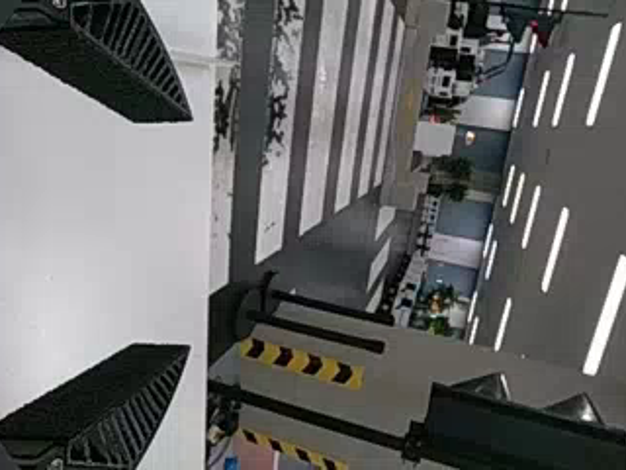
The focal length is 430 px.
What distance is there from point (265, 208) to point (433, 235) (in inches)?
486.32

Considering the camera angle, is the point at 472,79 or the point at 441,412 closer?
the point at 441,412

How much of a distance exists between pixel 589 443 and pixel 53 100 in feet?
6.090

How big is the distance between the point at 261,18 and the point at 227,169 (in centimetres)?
78.9

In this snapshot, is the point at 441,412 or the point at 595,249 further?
the point at 595,249

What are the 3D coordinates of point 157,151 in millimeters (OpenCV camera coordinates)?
(-187, -101, 526)

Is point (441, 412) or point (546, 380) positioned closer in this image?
point (441, 412)

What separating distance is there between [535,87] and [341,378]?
1089.4cm

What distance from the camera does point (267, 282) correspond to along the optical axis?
2921 millimetres

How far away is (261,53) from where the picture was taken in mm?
2238

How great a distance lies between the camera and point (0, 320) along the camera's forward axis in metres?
0.387

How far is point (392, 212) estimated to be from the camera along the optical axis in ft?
27.302

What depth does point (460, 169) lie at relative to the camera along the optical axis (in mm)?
13520

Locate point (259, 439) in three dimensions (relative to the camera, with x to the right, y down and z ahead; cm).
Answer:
(-34.5, 133.2, 278.3)

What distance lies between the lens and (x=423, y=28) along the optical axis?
5964mm

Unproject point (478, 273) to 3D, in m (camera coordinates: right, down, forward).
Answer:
(5.543, 1.281, 13.844)

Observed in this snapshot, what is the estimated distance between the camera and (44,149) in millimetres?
391

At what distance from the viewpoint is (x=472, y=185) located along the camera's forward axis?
13584 millimetres

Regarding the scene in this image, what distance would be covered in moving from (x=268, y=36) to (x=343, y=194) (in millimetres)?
2295

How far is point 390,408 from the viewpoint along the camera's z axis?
2.426 m

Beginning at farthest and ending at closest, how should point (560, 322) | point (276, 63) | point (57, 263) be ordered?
point (560, 322) → point (276, 63) → point (57, 263)

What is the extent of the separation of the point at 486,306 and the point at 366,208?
6.569 m

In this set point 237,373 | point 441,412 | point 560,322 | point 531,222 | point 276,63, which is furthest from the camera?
point 531,222
